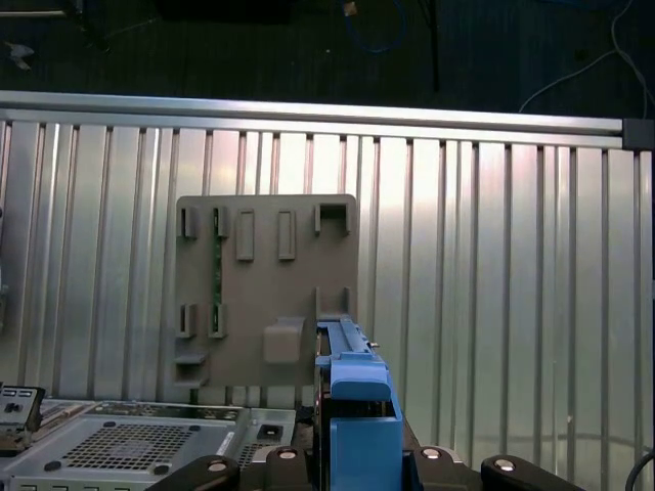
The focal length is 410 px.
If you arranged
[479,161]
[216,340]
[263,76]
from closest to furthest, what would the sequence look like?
[216,340]
[479,161]
[263,76]

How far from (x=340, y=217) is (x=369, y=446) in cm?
36.9

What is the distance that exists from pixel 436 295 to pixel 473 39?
1.216 metres

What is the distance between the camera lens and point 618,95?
53.18 inches

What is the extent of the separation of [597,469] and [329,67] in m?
1.254

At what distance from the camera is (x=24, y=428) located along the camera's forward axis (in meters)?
0.331

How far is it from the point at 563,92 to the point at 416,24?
0.546m

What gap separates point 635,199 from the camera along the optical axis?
0.487 meters

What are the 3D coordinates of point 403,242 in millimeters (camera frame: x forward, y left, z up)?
(477, -89, 9)

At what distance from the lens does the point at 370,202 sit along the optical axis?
478 millimetres

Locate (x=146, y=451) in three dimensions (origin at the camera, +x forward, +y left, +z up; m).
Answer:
(0.333, 0.150, -0.167)

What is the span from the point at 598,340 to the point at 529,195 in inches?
7.47

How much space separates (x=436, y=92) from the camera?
4.363ft

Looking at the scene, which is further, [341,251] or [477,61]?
[477,61]

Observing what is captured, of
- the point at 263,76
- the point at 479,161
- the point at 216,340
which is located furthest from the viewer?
the point at 263,76

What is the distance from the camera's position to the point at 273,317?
0.458 metres

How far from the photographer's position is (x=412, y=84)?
1.330 m

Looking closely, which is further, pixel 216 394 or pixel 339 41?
pixel 339 41

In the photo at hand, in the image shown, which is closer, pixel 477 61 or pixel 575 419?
pixel 575 419

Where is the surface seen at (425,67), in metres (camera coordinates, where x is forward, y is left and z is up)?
(1.336, -0.323, 0.610)

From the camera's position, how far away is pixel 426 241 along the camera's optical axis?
47.7 centimetres

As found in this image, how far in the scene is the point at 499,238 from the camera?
0.480 m

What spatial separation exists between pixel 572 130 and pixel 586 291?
0.643 ft
